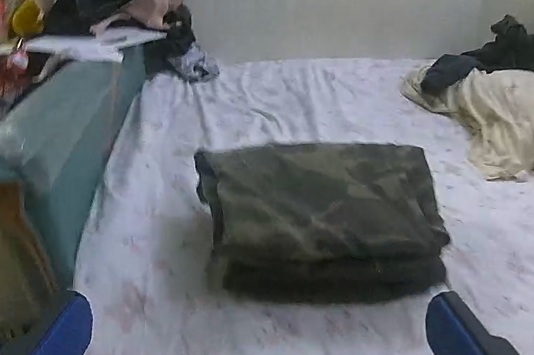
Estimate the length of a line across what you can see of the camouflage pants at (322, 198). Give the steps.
True span ≈ 22.3 cm
Edges: (322, 142), (322, 301)
Span in the image = 301 - 142 = 159 px
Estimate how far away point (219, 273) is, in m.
0.517
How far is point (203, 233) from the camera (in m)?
0.581
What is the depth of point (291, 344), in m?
0.435
